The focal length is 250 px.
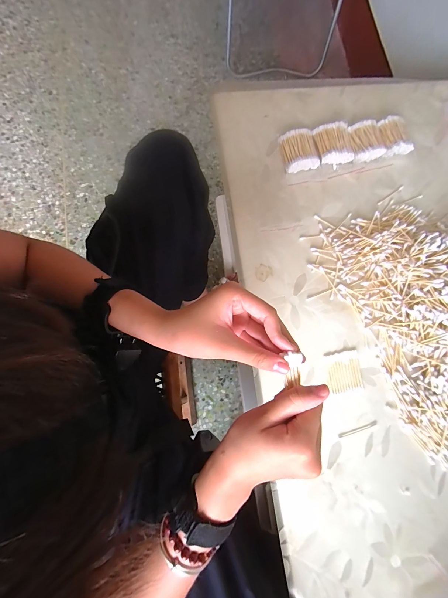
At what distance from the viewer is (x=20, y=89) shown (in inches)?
38.02

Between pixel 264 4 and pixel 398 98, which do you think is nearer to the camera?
pixel 398 98

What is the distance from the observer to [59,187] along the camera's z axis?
2.869ft

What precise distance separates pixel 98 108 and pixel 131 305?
1099mm

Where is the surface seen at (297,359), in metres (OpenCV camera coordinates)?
(0.060, 0.050, 0.207)

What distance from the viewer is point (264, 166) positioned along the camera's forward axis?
1.581 ft

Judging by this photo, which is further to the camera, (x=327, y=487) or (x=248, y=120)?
(x=248, y=120)

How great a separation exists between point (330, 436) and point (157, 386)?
31.6 centimetres

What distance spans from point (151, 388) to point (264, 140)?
0.532 m

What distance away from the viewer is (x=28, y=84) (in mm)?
958

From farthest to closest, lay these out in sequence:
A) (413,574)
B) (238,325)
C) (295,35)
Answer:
(295,35), (413,574), (238,325)

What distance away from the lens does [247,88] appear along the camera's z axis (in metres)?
0.518

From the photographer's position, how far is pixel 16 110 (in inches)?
37.12

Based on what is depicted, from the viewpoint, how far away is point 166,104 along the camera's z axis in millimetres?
991

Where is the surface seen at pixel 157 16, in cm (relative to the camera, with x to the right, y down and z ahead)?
(-28.7, -121.0, 107.9)

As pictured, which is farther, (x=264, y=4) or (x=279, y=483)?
(x=264, y=4)

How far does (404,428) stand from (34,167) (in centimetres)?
125.9

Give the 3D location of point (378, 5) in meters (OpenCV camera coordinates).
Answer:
(0.686, -1.305, 1.119)

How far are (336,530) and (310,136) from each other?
2.162ft

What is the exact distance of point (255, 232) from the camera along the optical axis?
45.1 centimetres

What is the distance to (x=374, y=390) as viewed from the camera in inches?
16.34

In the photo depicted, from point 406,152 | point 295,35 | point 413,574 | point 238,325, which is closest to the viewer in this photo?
point 238,325

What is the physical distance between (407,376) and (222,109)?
1.950 ft
